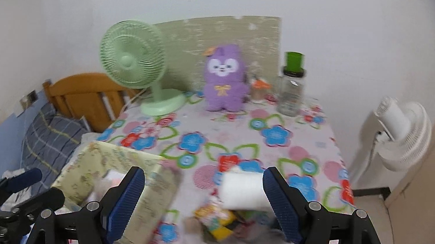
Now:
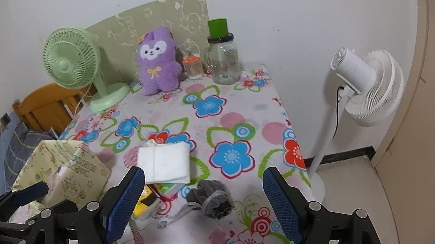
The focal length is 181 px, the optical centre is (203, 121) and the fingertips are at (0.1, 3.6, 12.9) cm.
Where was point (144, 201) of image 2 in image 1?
[228, 225]
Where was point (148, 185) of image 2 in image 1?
[231, 211]
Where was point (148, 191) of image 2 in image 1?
[231, 216]
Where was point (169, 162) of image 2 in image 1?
[254, 190]
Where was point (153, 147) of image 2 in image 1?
[241, 174]
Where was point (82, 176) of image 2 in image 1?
[157, 194]
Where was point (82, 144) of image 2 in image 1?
[161, 160]
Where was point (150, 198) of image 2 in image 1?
[234, 223]
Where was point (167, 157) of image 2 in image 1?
[253, 186]
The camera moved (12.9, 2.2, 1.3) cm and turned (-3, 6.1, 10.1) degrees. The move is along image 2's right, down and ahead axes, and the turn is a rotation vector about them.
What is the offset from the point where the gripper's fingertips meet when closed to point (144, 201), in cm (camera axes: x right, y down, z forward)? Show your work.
Same point in image 1: (228, 225)
Lens distortion: too large to triangulate
Estimated depth ≈ 24.7 cm
Right of the camera ≈ -9.0 cm
Down from the camera ≈ 12.2 cm
Offset = (right, down, depth) - fingertips = (-9.0, 12.2, 24.7) - (0.1, 3.6, 12.9) = (-9.1, 8.6, 11.8) cm
Between the fingers? no
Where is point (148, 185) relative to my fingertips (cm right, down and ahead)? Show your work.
Same point in image 1: (231, 211)
Lens distortion: too large to triangulate
Estimated depth ≈ 27.1 cm
Right of the camera ≈ -9.0 cm
Down from the camera ≈ 10.5 cm
Offset = (right, down, depth) - fingertips = (-9.0, 10.5, 27.1) - (0.1, 3.6, 12.9) = (-9.1, 6.9, 14.2) cm
Between the fingers? no
